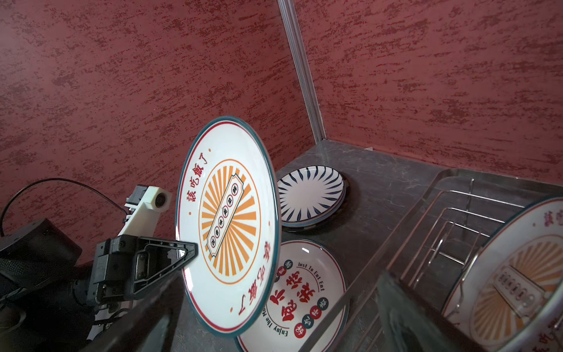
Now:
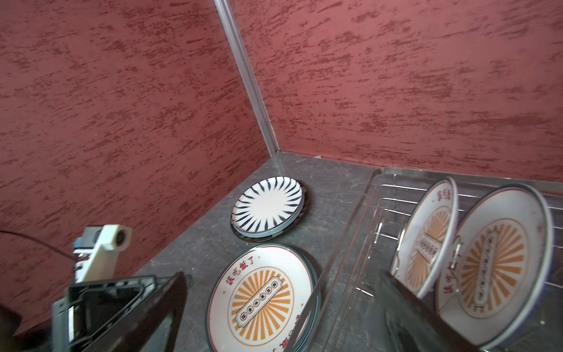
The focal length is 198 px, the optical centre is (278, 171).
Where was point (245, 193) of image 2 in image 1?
[283, 179]
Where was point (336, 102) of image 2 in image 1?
[400, 84]
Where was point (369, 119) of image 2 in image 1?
[443, 106]
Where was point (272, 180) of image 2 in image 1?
[312, 169]
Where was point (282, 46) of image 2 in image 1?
[340, 17]
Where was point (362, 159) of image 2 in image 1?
[426, 156]
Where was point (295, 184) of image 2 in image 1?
[337, 176]
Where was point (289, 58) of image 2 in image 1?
[347, 31]
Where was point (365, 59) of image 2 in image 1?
[448, 25]
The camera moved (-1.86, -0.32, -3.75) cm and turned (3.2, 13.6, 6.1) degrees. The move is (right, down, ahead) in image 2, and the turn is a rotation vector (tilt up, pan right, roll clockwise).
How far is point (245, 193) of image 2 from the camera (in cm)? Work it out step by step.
Same point in image 1: (283, 179)
Lens distortion: small
Without the rotation = (283, 179) rotated by (-3.2, -13.6, -6.1) degrees = (237, 192)
Parallax in x = 237 - 245 = -8 px, too small to triangulate
Estimated depth ≈ 60.8 cm
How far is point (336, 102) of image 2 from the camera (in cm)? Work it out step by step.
Same point in image 1: (400, 84)
Lens distortion: small
Without the rotation = (400, 84) rotated by (-3.2, -13.6, -6.1) degrees = (333, 96)
Parallax in y = 96 - 102 = -6 px, too small to triangulate
Estimated depth ≈ 56.5 cm
